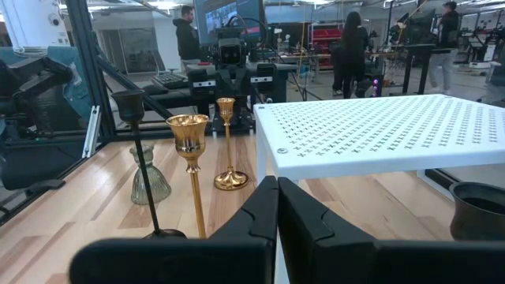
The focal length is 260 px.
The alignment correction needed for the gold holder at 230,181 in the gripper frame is 5.4 cm left and 17.9 cm down.
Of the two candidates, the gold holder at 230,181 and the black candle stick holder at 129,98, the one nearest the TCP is the black candle stick holder.
